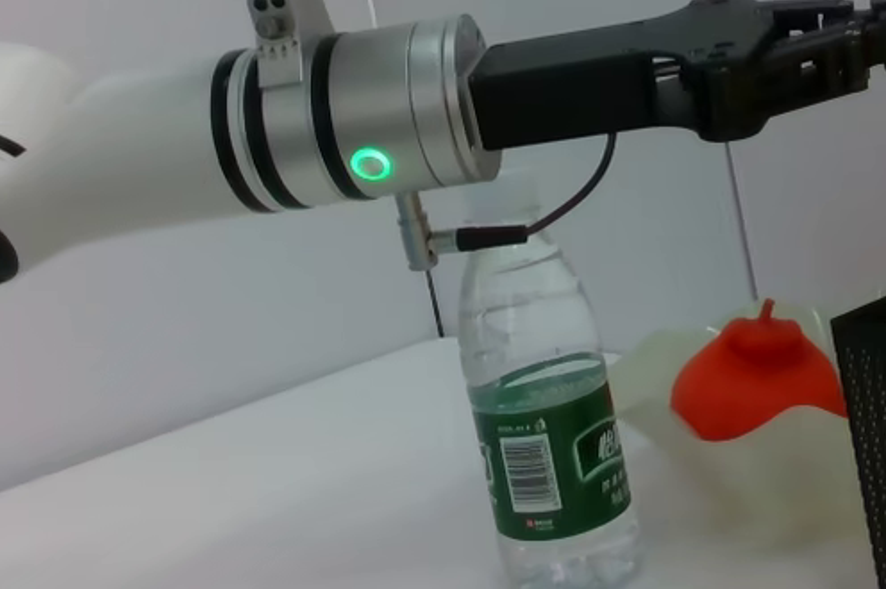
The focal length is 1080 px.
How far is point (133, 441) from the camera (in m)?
0.846
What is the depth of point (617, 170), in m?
0.779
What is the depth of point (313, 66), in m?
0.381
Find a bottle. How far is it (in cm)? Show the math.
Position in the image: (533, 361)
Opposite edges: (477, 429), (612, 402)
Size in the image = sqrt((612 - 477)^2 + (429 - 402)^2) = 138 px
Physical size: about 5.7 cm
Distance from the camera = focal length * physical size / size in the image = 1080 * 5.7 / 138 = 44.6 cm
